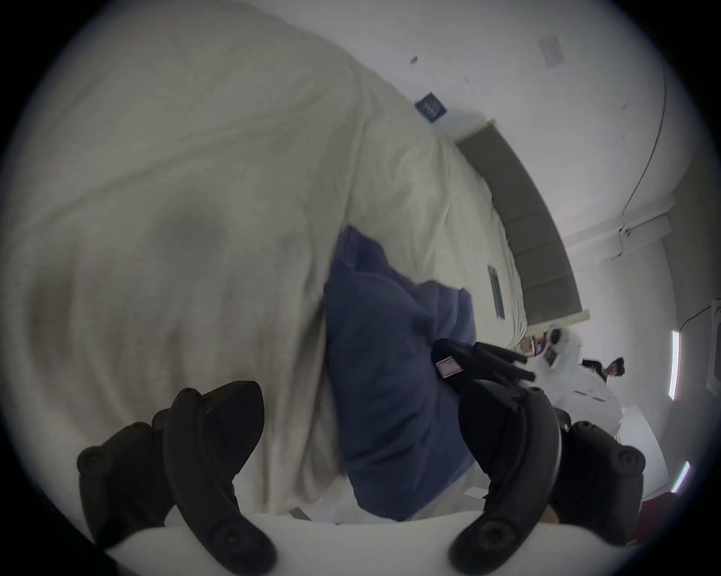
Query: Can you estimate how far the bed at <175, 234> is from the spot at pixel <461, 413>? Use m.
Result: about 0.174m
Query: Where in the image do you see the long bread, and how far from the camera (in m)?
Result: I can't see the long bread here.
